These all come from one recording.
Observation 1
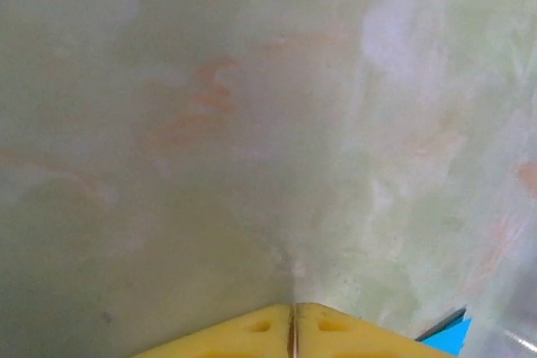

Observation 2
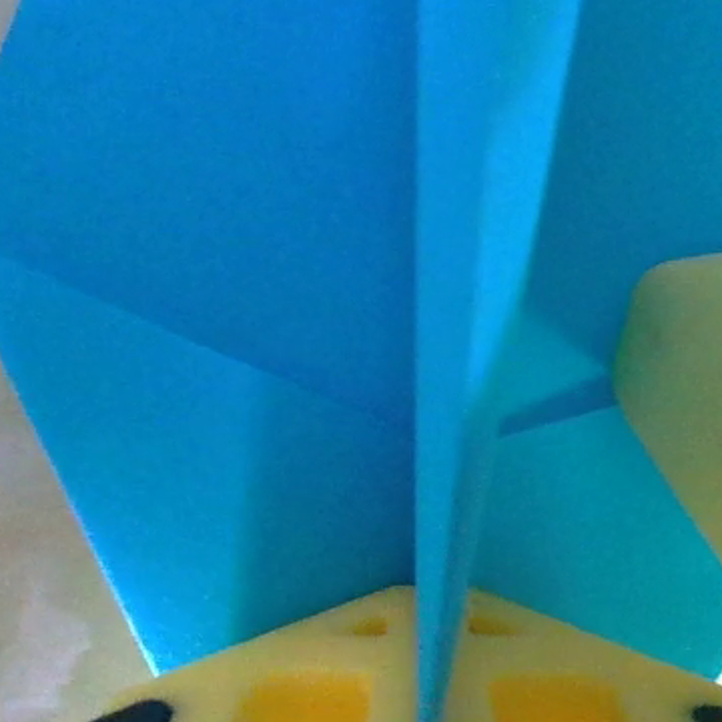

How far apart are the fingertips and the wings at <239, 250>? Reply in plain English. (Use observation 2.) About 4.7 centimetres.
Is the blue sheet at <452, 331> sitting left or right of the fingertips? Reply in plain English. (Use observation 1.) The blue sheet at <452, 331>? right.
